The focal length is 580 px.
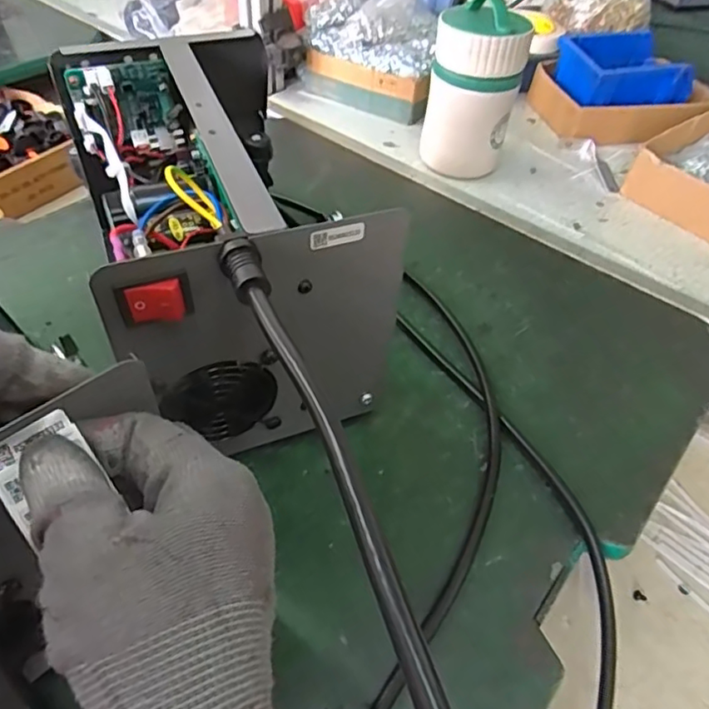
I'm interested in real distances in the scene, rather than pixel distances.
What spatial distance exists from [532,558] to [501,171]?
1.581ft

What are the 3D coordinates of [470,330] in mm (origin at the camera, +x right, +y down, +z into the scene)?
(98, -20, 488)

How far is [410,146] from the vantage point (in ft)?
2.41

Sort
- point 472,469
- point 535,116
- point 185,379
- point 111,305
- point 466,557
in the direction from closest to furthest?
point 111,305 < point 185,379 < point 466,557 < point 472,469 < point 535,116

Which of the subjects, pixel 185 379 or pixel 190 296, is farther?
pixel 185 379

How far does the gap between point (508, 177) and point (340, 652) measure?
0.55 metres

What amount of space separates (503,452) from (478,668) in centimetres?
14.2

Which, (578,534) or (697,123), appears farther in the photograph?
(697,123)

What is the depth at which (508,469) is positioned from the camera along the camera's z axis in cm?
39.3

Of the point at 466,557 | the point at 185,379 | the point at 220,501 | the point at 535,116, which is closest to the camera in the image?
the point at 220,501

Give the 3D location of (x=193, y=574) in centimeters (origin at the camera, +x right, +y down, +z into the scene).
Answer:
(-4.5, 6.1, 16.0)

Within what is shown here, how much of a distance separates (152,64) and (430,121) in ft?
1.10

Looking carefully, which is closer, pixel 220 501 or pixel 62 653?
pixel 62 653

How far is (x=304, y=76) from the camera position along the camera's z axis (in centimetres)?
79.7

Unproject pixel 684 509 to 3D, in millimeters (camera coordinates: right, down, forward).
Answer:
(272, 128, 476)

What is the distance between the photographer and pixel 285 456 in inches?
15.36

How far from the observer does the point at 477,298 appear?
0.52 metres

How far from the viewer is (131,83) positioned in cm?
42.6

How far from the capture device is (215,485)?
0.18 metres

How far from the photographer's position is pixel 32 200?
0.70 meters

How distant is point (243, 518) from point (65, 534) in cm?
4.9

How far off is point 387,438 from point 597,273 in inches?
11.57

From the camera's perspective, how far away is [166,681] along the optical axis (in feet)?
0.48
